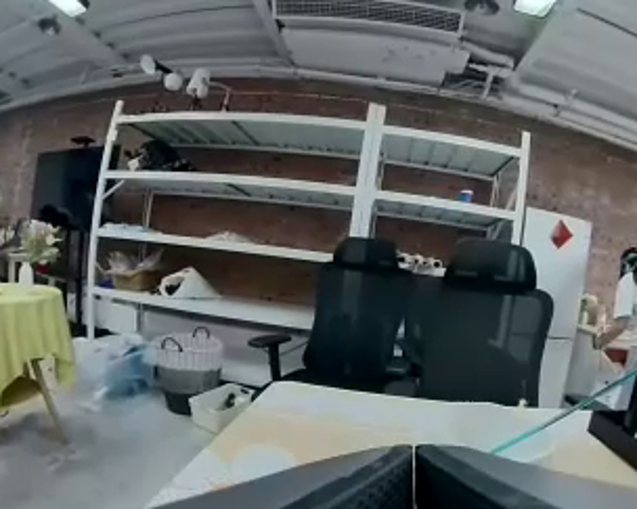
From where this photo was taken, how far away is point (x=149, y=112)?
294.2cm
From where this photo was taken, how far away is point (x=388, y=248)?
148.7cm
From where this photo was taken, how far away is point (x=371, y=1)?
174.7cm
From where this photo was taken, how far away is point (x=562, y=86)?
210.8cm
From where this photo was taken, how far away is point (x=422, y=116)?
243.1cm
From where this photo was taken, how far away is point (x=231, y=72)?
276.0cm
